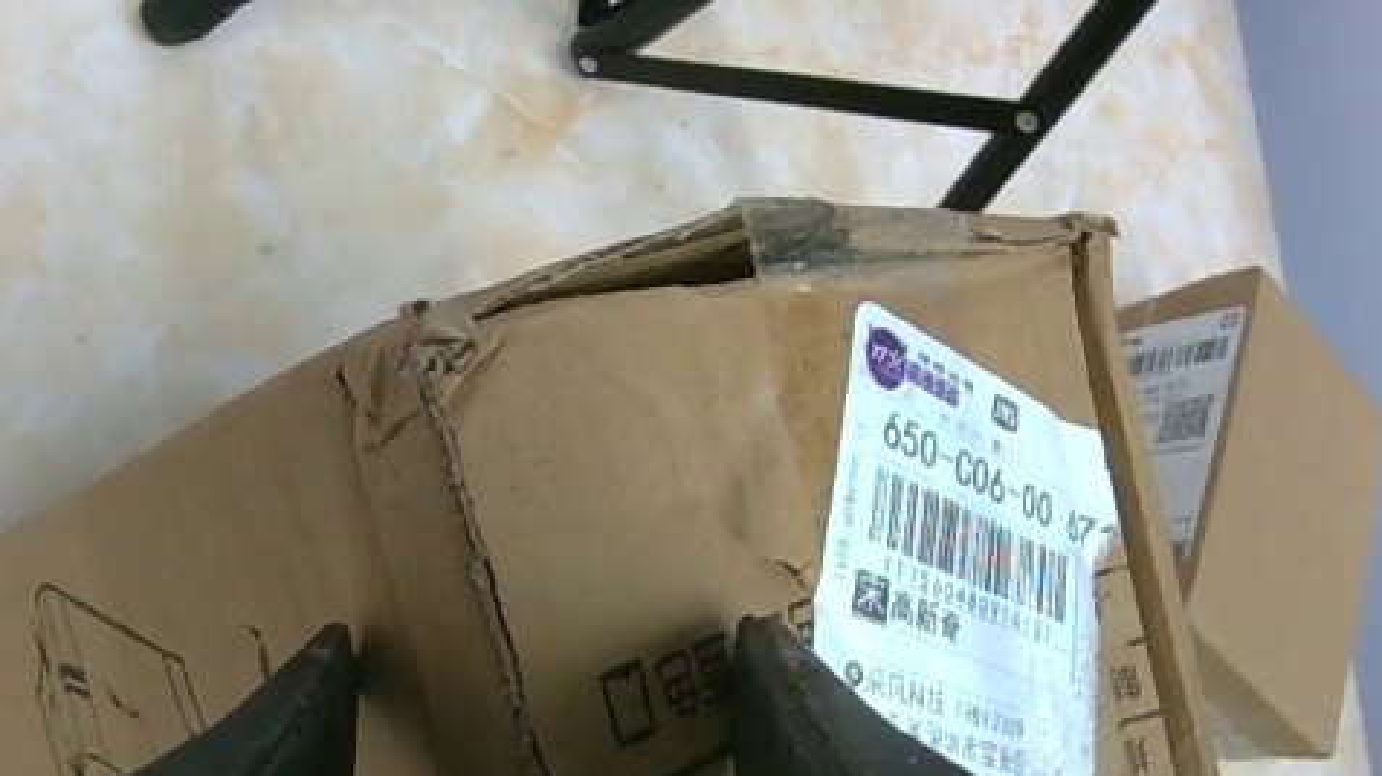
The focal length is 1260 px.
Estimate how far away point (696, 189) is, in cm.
48.7
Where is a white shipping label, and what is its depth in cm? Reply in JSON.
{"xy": [972, 528], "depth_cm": 18.0}
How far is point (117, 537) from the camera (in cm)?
19.4
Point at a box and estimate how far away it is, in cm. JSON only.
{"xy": [1261, 412], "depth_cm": 51.6}
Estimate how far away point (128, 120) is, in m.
0.36
